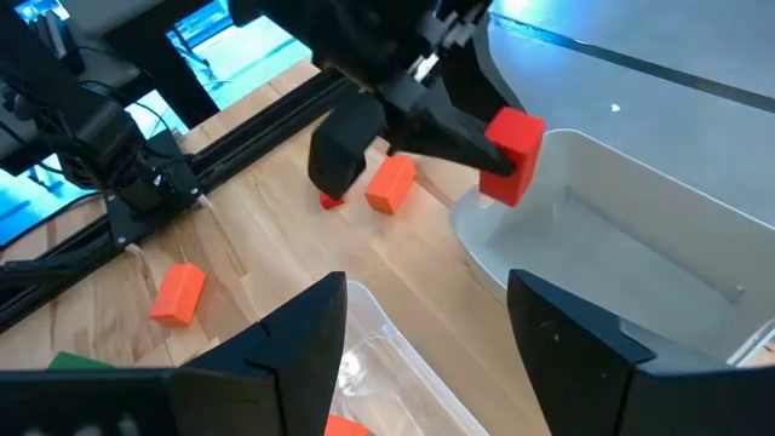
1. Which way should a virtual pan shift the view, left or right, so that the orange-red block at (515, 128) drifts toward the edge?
left
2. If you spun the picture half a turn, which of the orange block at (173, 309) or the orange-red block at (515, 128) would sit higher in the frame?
the orange block
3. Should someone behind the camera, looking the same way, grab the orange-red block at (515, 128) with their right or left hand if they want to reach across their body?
left
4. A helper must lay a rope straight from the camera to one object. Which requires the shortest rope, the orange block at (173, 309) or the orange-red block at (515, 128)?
the orange-red block
